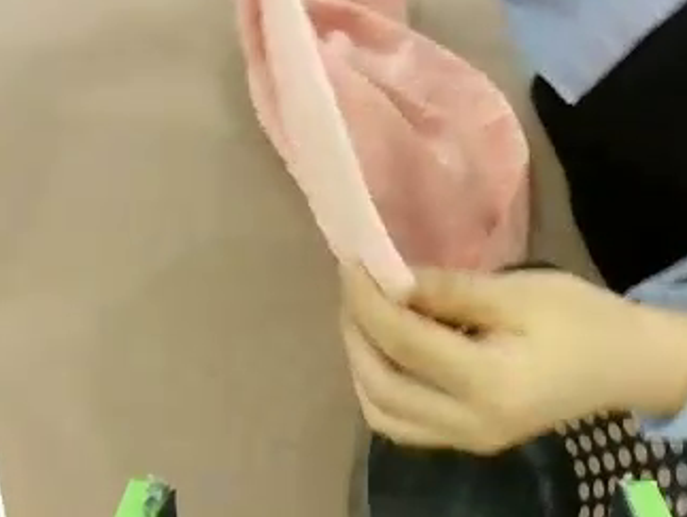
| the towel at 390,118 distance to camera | 68.4 cm |
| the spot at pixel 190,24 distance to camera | 76.9 cm |
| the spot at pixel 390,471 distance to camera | 63.7 cm |
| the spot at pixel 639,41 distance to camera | 65.5 cm |
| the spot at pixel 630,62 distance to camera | 66.9 cm |
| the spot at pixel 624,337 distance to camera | 35.0 cm |
